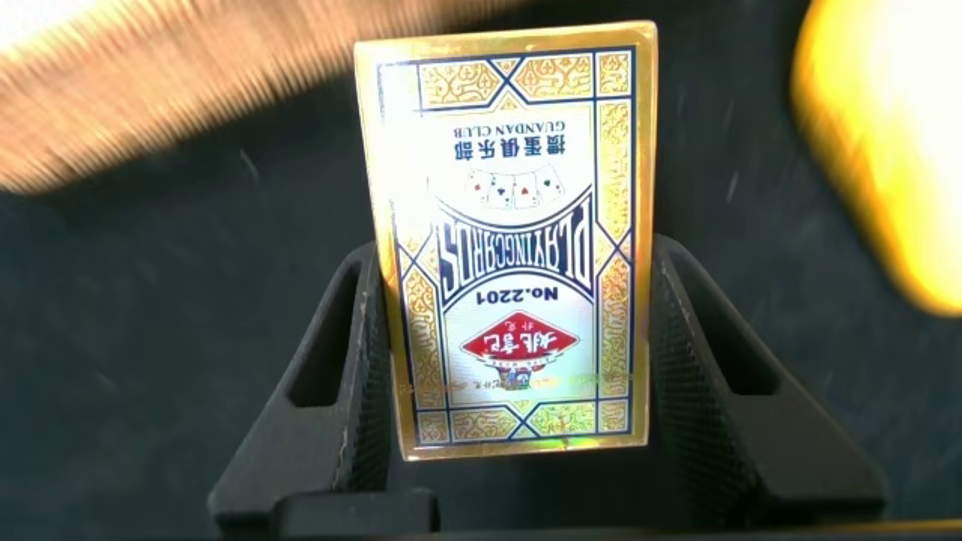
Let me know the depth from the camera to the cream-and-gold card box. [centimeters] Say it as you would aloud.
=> nine centimetres
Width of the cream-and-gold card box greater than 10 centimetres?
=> no
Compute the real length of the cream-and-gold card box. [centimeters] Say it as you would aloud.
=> nine centimetres
